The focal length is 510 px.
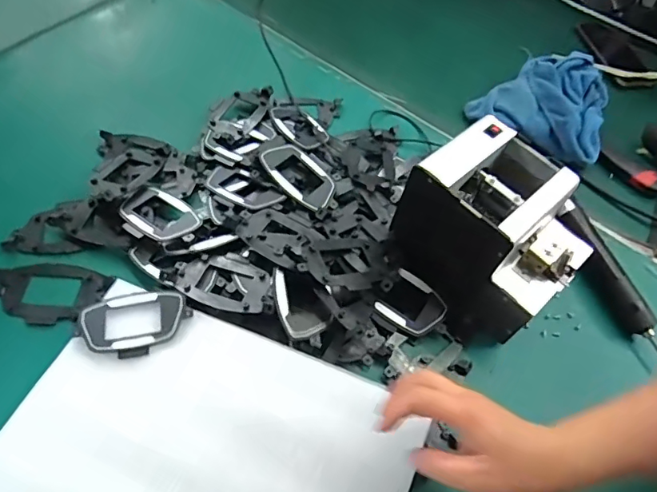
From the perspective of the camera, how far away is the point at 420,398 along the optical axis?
15.00 inches

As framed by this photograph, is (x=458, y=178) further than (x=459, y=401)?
Yes

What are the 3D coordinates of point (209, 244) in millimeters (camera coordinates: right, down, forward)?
(-132, -1, 564)

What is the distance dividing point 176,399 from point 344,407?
158 millimetres

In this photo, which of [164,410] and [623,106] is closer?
[164,410]

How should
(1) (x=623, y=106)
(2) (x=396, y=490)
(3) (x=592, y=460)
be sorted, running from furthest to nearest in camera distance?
1. (1) (x=623, y=106)
2. (2) (x=396, y=490)
3. (3) (x=592, y=460)

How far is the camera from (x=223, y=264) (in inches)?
22.14

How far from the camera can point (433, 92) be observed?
1.118 m

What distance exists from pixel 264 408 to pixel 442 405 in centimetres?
18.0

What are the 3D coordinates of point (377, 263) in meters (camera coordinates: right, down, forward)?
(0.054, 0.020, 0.553)

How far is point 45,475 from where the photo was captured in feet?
1.401

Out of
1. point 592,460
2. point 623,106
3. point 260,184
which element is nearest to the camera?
point 592,460

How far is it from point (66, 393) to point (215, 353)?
138 millimetres

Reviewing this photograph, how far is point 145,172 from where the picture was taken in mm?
642

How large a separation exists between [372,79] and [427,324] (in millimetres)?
740

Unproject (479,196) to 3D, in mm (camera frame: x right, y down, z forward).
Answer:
(164, -54, 553)

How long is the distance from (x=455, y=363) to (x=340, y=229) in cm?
19.6

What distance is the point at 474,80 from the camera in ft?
3.483

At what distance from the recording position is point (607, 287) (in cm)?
59.0

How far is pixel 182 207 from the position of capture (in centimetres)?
59.4

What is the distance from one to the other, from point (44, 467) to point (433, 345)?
0.385m

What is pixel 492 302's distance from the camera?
1.728 feet
